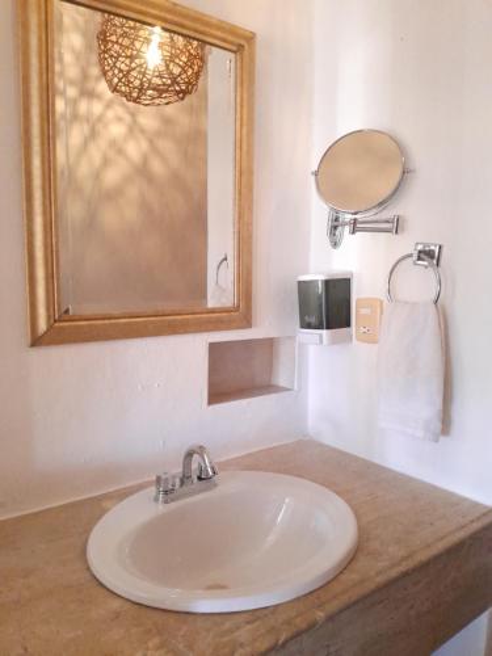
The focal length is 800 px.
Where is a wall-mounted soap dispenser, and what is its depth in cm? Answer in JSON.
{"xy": [324, 307], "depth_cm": 186.0}
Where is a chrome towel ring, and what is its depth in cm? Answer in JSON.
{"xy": [420, 260], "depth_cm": 172.5}
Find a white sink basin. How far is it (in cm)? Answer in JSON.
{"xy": [223, 545], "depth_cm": 163.1}
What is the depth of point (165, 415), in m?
1.771
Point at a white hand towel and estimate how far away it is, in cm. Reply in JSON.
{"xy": [411, 370], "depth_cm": 170.7}
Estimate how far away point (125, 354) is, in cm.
169.7
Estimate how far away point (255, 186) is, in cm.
187.1
